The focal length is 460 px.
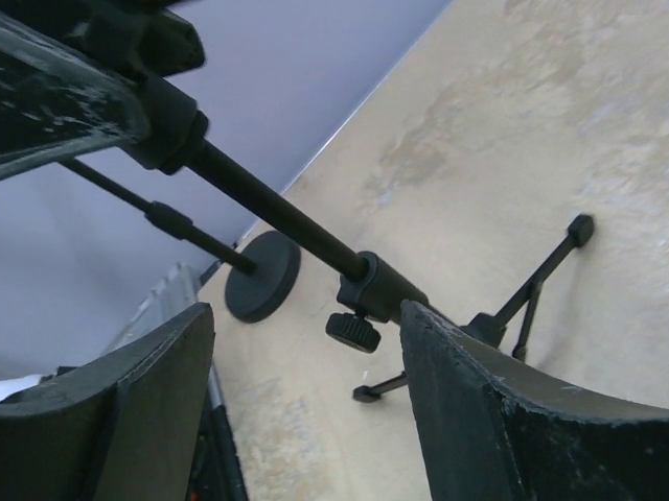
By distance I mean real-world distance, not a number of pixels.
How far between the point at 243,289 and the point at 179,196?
7.40 inches

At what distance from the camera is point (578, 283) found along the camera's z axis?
0.28 m

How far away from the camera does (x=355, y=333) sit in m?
0.17

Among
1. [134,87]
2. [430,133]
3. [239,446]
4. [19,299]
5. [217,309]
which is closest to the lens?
[134,87]

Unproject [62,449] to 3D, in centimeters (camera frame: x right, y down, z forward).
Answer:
(-3.9, 2.8, 6.2)

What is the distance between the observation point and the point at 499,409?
0.251 feet

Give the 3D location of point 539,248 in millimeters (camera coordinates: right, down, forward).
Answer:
(137, -1, 310)

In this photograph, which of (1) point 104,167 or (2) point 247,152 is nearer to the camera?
(1) point 104,167

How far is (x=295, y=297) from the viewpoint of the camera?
454 millimetres

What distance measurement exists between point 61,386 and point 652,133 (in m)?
0.35

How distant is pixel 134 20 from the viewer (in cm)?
11.8

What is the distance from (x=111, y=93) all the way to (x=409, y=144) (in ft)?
1.25

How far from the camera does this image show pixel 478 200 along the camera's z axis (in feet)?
1.20

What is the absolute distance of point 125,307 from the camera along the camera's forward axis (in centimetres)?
65.2

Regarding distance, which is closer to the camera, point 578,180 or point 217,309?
point 578,180

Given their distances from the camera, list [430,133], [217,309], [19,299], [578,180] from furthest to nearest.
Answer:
[19,299], [217,309], [430,133], [578,180]

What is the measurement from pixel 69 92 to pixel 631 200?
0.31 meters

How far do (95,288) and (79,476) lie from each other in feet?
2.06

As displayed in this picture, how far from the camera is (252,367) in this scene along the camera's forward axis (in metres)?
0.44

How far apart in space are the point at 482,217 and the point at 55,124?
1.009 ft

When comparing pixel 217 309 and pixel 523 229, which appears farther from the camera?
pixel 217 309

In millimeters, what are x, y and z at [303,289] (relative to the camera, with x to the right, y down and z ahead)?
(-31, 39, 451)

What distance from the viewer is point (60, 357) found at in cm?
65.2
